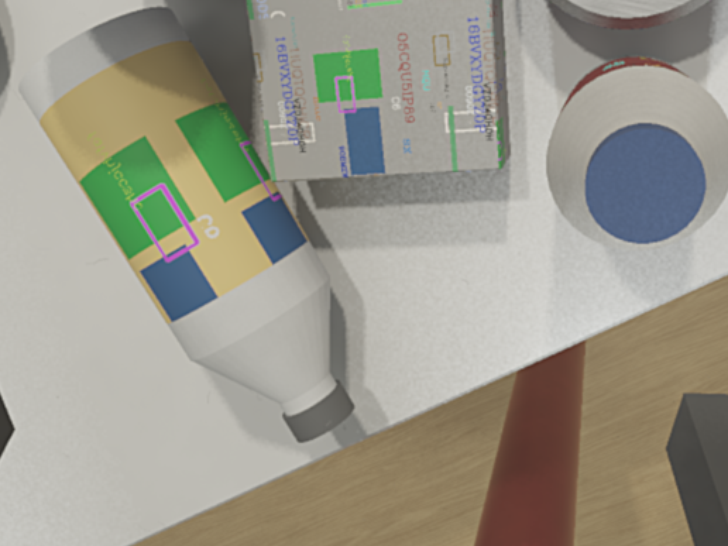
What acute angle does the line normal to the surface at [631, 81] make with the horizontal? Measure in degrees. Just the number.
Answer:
29
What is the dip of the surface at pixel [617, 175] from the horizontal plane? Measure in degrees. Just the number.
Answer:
0
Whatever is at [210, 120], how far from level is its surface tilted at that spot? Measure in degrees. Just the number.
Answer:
73
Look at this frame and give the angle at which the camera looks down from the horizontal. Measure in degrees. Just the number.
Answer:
67
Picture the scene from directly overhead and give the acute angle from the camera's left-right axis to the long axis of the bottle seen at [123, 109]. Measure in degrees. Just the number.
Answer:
59
